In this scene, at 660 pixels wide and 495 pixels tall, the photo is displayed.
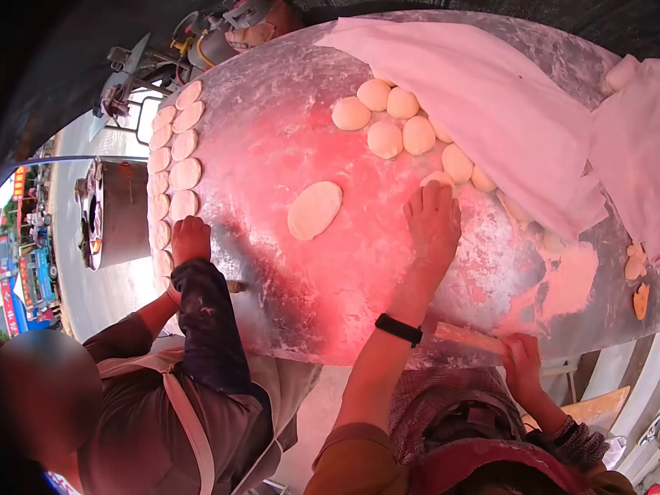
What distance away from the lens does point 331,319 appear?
0.493 meters

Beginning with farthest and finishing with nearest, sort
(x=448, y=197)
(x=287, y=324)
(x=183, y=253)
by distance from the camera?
(x=287, y=324) > (x=183, y=253) > (x=448, y=197)

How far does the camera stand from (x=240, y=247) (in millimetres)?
568

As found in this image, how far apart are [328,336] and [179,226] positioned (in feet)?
1.345

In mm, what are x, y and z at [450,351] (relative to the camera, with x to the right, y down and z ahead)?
(225, 199, 415)

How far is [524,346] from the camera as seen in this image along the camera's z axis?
30.6 cm

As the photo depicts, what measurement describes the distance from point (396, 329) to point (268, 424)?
42.4 cm

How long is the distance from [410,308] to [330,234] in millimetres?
214

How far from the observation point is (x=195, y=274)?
0.429 m

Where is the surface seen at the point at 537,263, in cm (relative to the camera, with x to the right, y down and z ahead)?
(37.9, 2.5, 35.0)

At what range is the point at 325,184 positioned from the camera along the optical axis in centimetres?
46.4

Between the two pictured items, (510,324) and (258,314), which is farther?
(258,314)

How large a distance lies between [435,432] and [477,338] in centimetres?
20.2

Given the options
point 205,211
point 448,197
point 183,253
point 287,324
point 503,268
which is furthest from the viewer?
point 205,211

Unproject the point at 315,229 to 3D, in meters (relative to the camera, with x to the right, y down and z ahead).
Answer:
(-0.029, -0.035, 0.486)

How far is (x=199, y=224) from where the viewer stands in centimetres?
51.5

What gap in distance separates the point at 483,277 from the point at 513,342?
0.130m

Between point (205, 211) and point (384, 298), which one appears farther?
point (205, 211)

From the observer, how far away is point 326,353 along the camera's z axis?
19.91 inches

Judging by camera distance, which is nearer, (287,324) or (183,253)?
(183,253)

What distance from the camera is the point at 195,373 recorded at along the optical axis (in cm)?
30.7

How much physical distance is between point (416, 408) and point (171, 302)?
67.2cm

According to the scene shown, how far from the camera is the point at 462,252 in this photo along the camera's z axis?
40.5 cm
